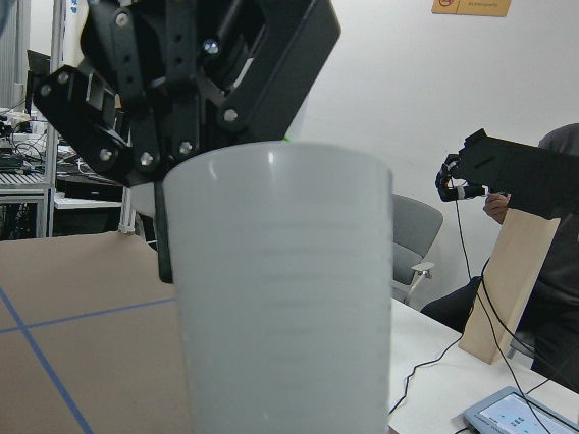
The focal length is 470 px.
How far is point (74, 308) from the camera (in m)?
0.907
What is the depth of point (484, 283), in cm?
121.2
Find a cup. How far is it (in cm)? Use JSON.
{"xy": [280, 228], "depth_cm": 12.4}
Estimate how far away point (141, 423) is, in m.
0.653
